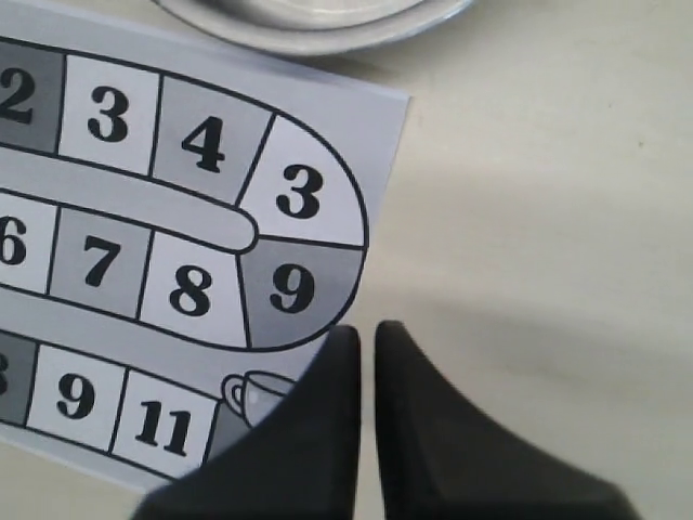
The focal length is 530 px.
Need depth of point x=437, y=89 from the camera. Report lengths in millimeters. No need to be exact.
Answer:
206mm
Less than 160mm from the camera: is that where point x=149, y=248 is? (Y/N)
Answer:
N
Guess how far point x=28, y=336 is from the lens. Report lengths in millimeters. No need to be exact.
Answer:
257mm
